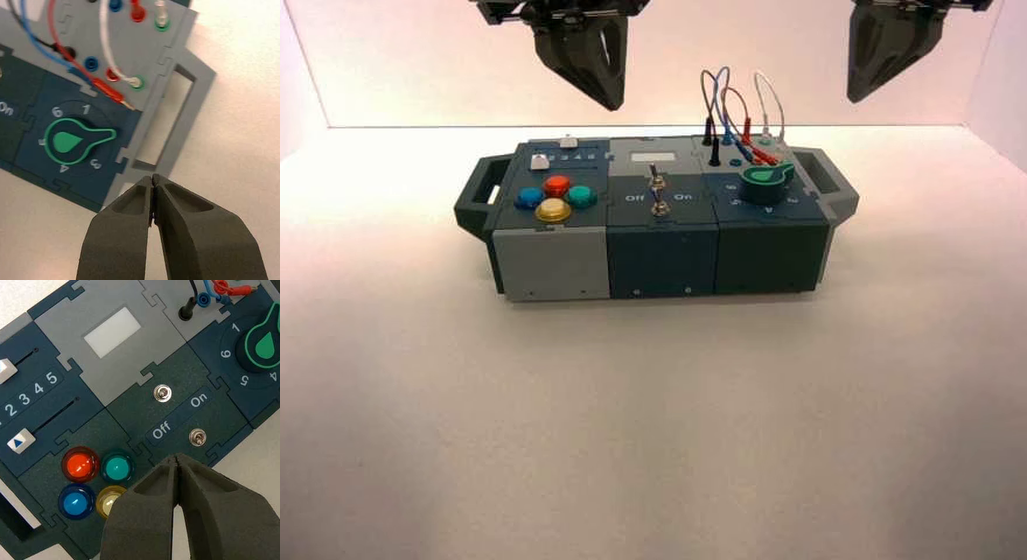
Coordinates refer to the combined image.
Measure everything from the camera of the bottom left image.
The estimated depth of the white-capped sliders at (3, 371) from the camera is 0.21 meters.
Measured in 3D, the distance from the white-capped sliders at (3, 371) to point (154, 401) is 0.13 meters.
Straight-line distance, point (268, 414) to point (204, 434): 0.07 meters.
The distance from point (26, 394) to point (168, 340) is 0.13 meters.
